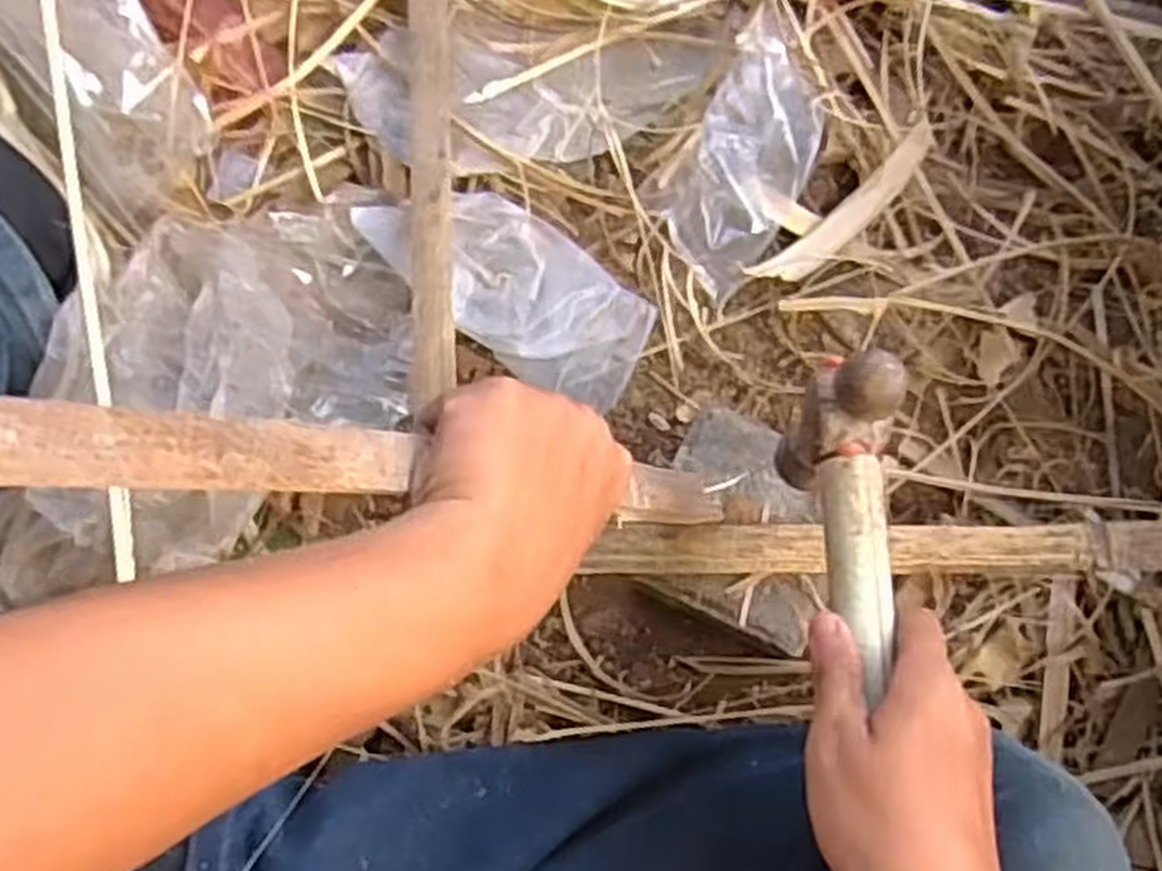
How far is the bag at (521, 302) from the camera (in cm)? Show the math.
Endpoints: (355, 205), (611, 409)
True size ≈ 17.8 cm
Size in the image = √((611 − 355)² + (409 − 205)²) = 327 px
Focal length ≈ 1010 px
Depth = focal length × true size / size in the image = 1010 × 17.8 / 327 = 55.0 cm
